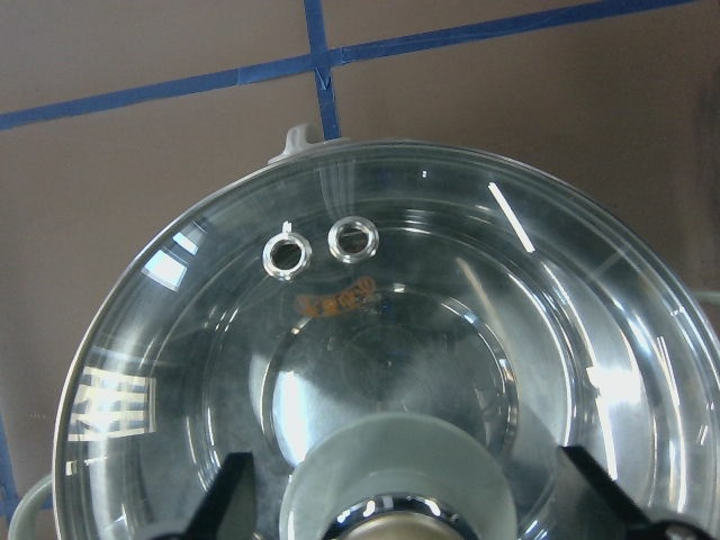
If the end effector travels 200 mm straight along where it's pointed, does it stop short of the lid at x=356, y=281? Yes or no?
no

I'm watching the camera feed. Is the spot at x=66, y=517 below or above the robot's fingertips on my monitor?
below

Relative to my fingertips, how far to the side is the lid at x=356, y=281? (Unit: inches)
0.6 in to the left

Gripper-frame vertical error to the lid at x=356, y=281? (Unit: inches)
1.7 in up

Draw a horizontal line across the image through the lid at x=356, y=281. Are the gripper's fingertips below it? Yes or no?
yes

